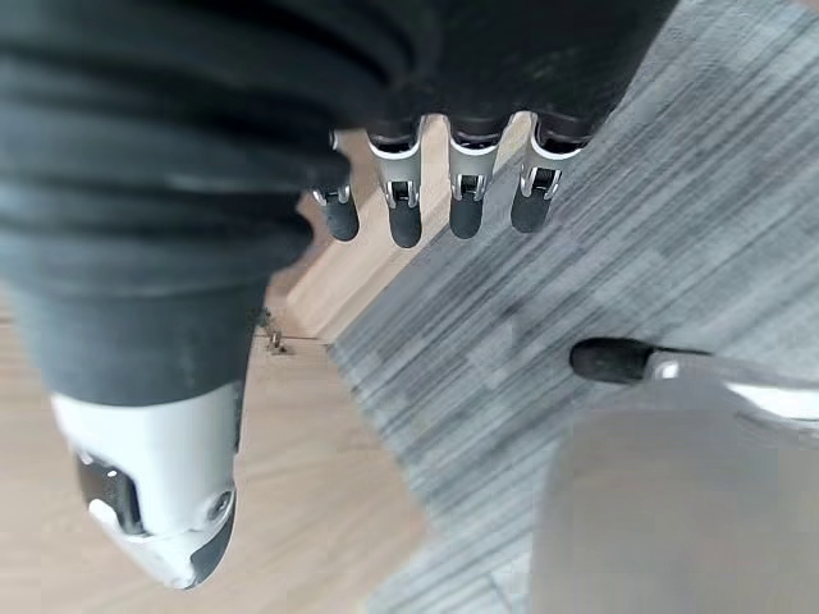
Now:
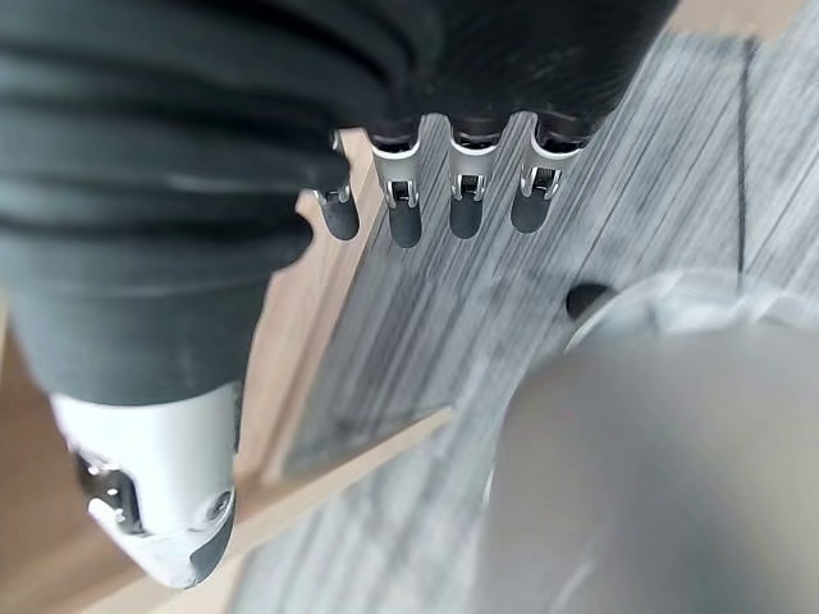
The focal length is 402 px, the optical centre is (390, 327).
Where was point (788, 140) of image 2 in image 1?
out of view
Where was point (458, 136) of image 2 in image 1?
on the gripper
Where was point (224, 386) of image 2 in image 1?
on the gripper
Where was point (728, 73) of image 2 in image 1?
out of view
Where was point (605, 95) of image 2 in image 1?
on the gripper
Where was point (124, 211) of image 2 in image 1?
on the gripper
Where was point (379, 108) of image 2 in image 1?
on the gripper
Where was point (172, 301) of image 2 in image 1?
on the gripper
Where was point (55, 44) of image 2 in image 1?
on the gripper
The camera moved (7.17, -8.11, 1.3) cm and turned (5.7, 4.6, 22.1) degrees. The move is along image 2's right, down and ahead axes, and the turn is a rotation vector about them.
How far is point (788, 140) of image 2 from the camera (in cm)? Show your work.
In image 1: out of view, so can't triangulate
Depth by eye ≈ 46.6 cm
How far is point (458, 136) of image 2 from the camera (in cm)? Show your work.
In image 1: it moves with the camera, so can't triangulate
Depth by eye ≈ 12.5 cm
